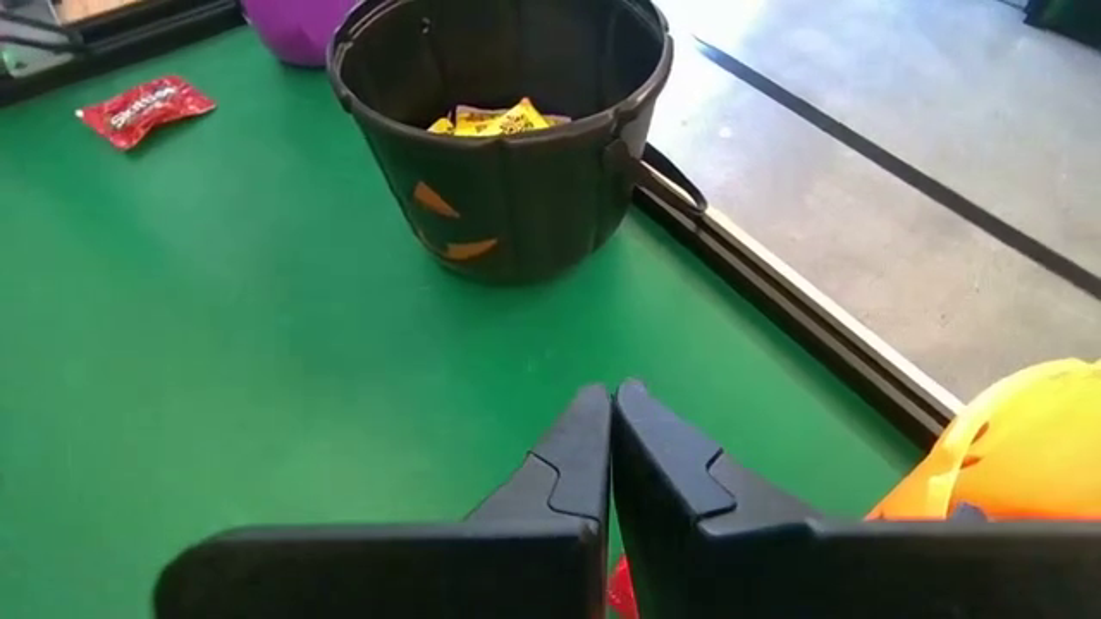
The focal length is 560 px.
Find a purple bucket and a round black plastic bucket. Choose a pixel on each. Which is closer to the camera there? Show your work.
Purple bucket: pixel (296, 24), depth ≈ 45.5 cm
Round black plastic bucket: pixel (513, 200), depth ≈ 27.8 cm
Depths: 27.8 < 45.5
Closer: round black plastic bucket
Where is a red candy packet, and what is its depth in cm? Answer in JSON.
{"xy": [166, 100], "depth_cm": 47.3}
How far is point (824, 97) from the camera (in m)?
1.828
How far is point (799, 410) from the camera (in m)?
0.315
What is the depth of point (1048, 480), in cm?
22.5
